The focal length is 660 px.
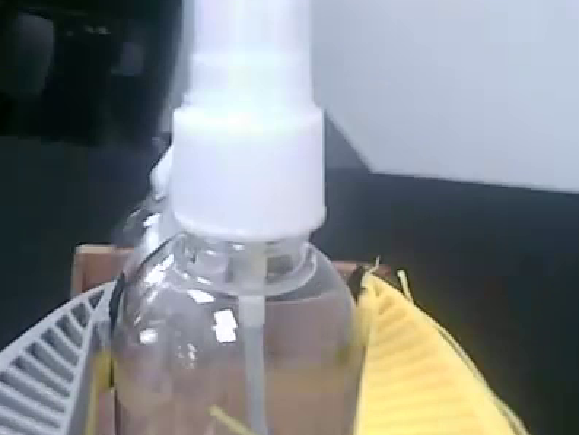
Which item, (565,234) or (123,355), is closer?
(123,355)

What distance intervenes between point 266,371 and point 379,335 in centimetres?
2.1

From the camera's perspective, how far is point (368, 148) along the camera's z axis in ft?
4.555

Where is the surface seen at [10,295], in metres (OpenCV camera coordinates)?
(-0.142, 0.040, 0.328)

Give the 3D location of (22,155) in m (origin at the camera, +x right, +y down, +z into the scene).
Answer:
(-0.181, -0.042, 0.434)

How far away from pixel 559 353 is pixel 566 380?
2.2 cm

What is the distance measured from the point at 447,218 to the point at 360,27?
0.953m

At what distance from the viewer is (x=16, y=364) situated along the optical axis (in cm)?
9.9

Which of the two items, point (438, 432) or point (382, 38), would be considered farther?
point (382, 38)

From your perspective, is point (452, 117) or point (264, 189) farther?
point (452, 117)

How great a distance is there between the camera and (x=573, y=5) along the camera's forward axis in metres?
0.942

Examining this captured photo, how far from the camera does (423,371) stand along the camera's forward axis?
106 mm

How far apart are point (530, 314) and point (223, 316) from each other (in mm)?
397

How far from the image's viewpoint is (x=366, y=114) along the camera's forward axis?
1.394m

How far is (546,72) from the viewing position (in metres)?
0.986

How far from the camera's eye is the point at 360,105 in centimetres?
141.0

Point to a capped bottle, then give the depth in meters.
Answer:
(234, 345), 0.106 meters

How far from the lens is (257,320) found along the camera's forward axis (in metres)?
0.107
